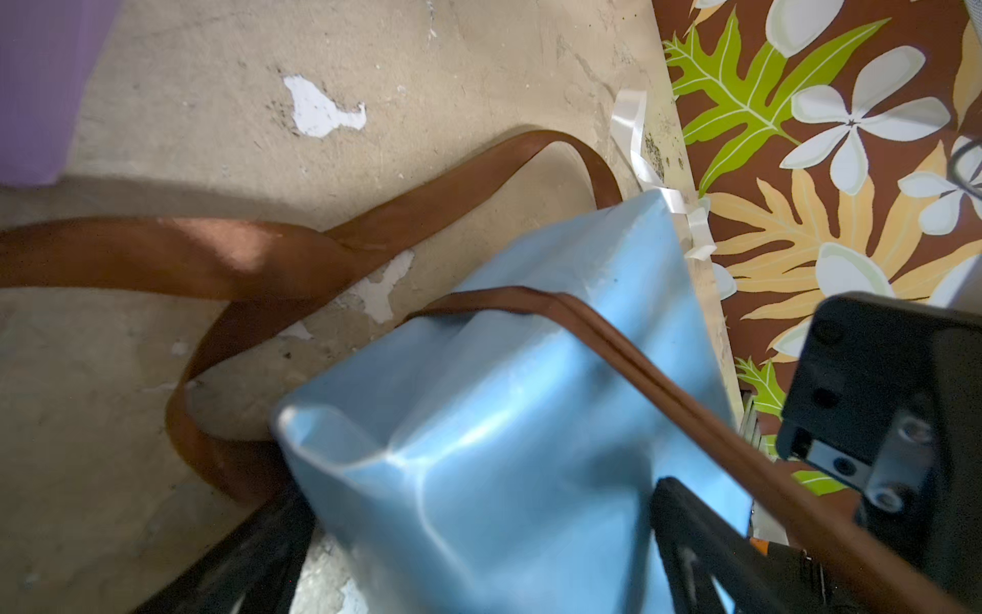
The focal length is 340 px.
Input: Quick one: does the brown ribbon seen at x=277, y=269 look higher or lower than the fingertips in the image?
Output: In the image, the brown ribbon seen at x=277, y=269 appears higher than the fingertips.
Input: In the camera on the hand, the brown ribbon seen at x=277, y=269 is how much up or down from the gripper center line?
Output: That's 50 mm up, gripper frame.
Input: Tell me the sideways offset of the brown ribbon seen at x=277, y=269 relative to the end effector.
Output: About 63 mm to the left, I think.
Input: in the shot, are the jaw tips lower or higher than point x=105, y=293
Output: The jaw tips are lower in the shot.
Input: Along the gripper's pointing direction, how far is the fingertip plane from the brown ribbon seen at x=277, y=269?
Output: 34 mm along the approach axis.
